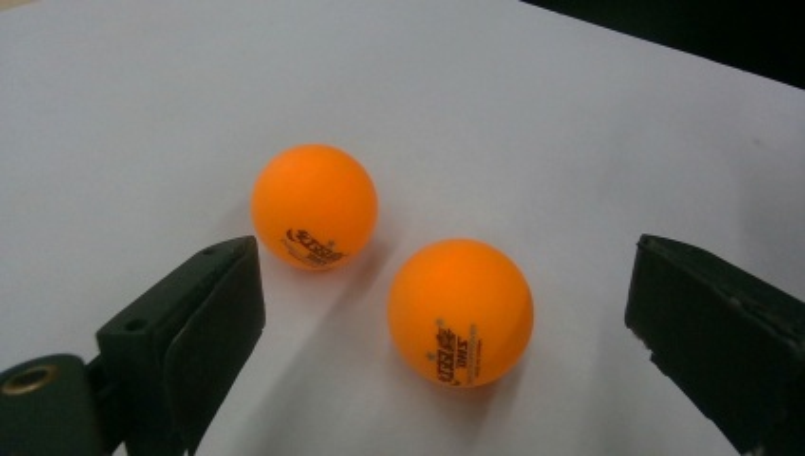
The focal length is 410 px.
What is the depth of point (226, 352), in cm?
7.5
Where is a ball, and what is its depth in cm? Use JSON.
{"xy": [314, 196], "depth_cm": 11.7}
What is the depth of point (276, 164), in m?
0.12
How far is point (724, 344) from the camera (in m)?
0.06
